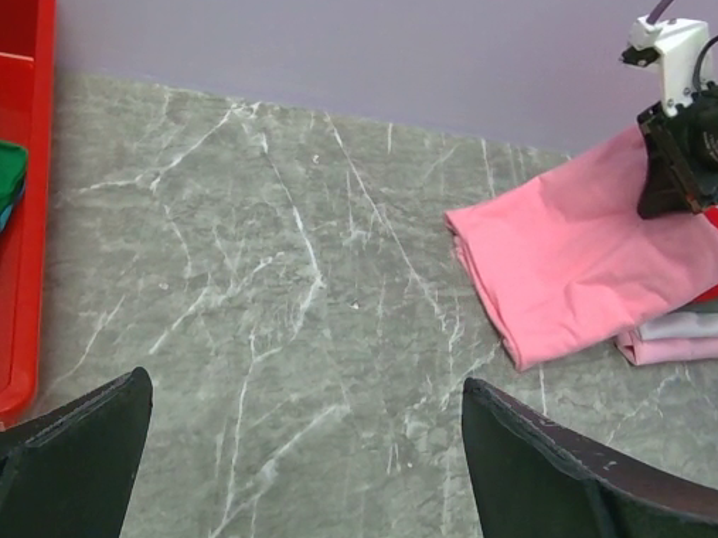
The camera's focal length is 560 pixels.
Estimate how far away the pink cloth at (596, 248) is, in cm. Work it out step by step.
Physical span: about 18.4 cm
Opposite edges: (559, 168), (632, 327)
Span in pixels = sqrt((632 - 559)^2 + (327 - 168)^2) = 175 px
Distance from the camera = focal length * physical span / span in pixels = 560 * 18.4 / 175 = 58.9 cm
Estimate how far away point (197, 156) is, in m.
0.570
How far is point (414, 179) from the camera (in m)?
0.675
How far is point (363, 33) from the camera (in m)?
0.614
